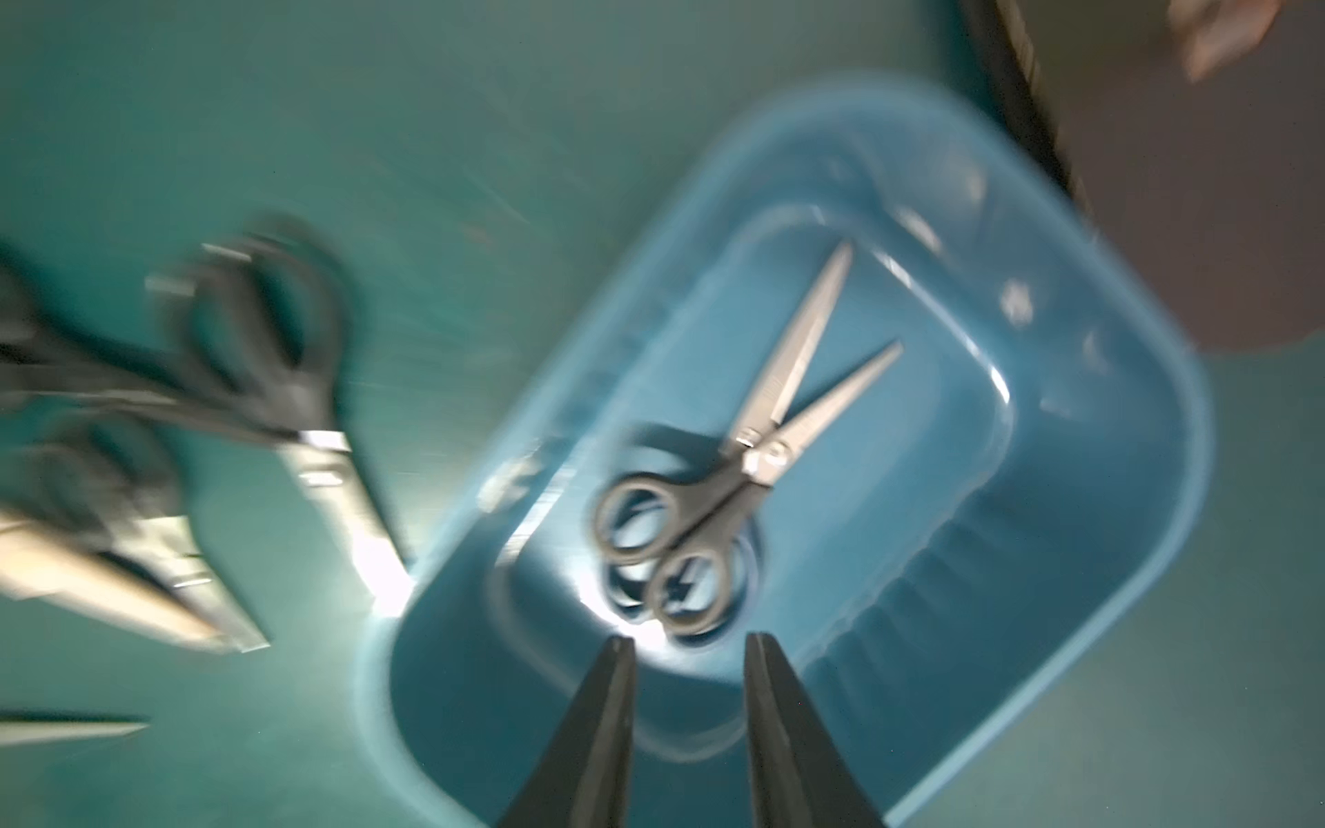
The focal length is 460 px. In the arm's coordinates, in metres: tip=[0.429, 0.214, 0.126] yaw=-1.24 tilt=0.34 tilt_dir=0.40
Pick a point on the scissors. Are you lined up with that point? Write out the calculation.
Scissors: pixel (711, 507)
Going straight down, the gripper lands at: (678, 517)
Error right in the picture ≈ 0.013 m
Error up in the picture ≈ 0.004 m
Picture right, in the arm's axes = (cos(yaw), sin(yaw)) = (cos(-1.24), sin(-1.24)) = (0.325, -0.946)
Picture up, in the arm's axes = (-sin(yaw), cos(yaw)) = (0.946, 0.325)
Move = error right × picture right + error up × picture up = 0.013 × (0.325, -0.946) + 0.004 × (0.946, 0.325) = (0.008, -0.011) m
Goal = tip + move = (0.429, 0.214) + (0.008, -0.011) = (0.437, 0.203) m
Distance to move = √(0.008² + (-0.011)²) = 0.014 m
Lined up (within 0.02 m)? 0.014 < 0.02, so yes
